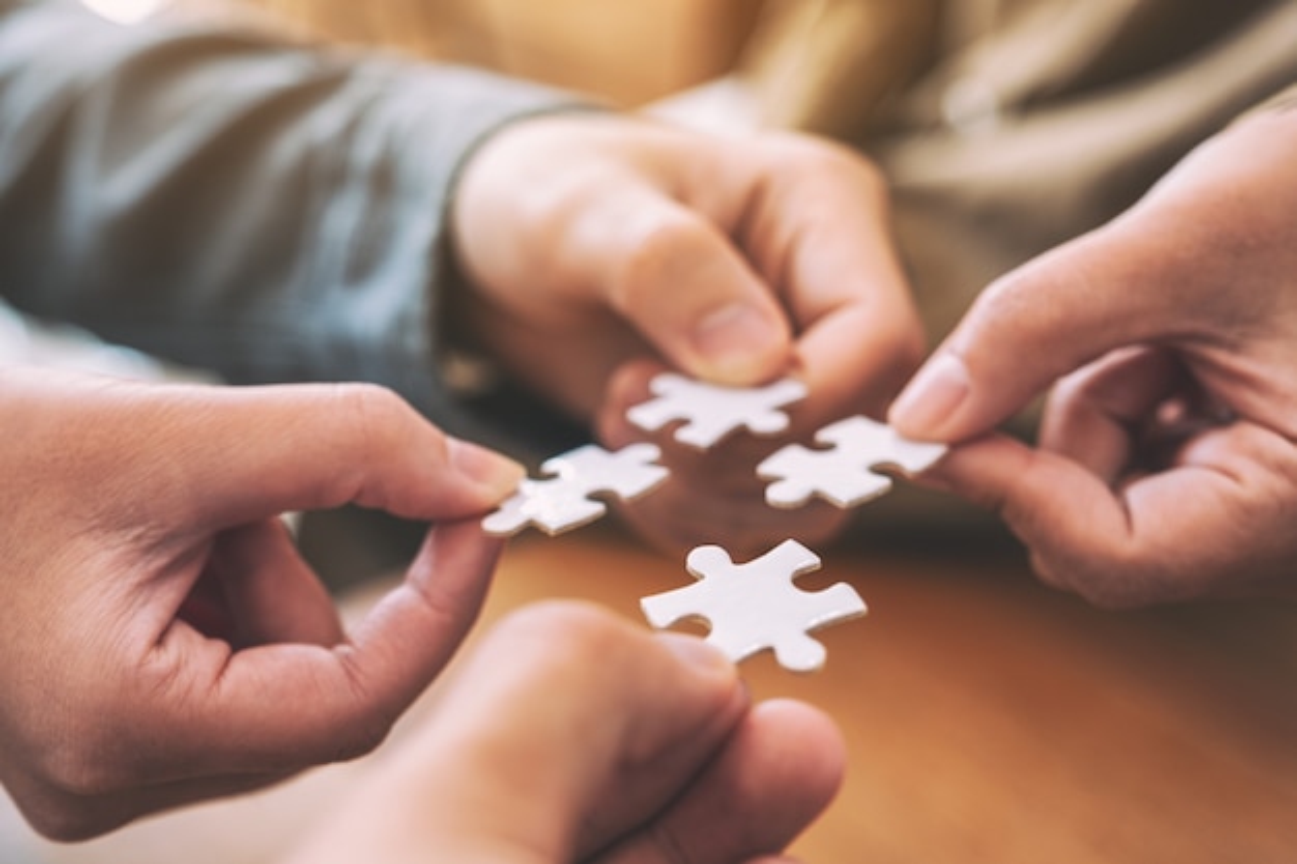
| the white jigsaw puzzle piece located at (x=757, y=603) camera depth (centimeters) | 29.3 |
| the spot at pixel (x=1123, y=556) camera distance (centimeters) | 33.2 |
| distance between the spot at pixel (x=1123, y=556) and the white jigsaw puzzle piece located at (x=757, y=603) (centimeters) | 7.9 |
